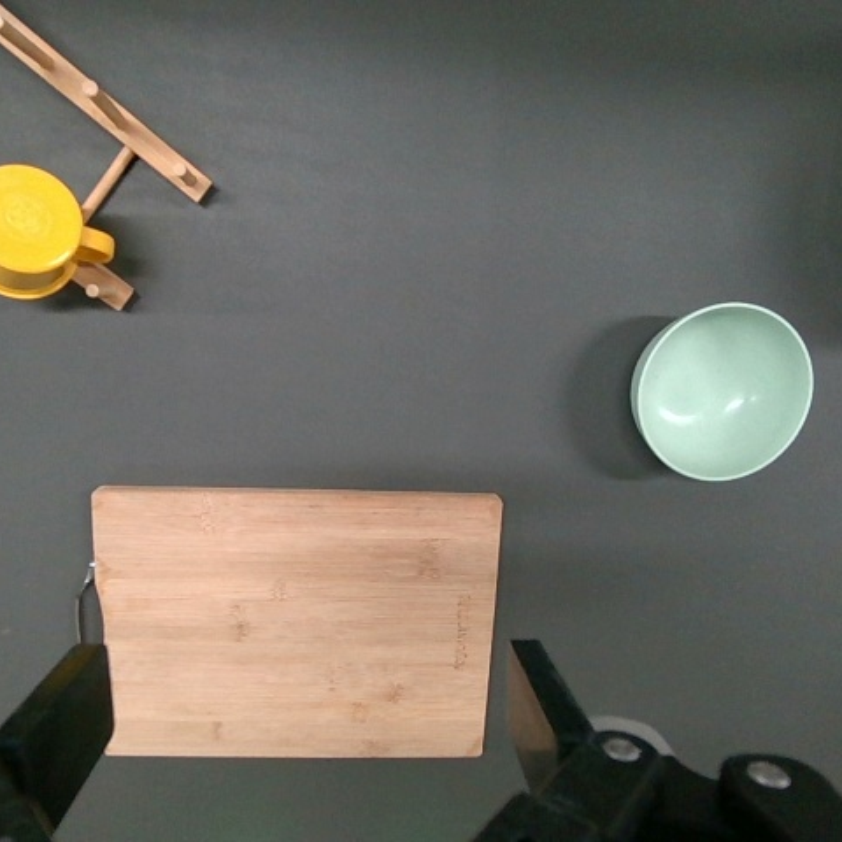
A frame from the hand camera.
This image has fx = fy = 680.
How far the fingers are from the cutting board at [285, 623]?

41.7 centimeters

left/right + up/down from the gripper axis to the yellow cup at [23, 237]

19.2 centimeters to the left, 15.6 centimeters up

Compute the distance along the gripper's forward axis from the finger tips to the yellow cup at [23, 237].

26.3 centimeters

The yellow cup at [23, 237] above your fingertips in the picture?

yes

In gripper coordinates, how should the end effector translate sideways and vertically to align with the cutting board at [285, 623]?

4.8 centimeters to the left, 13.5 centimeters down

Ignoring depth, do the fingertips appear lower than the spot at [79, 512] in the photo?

yes

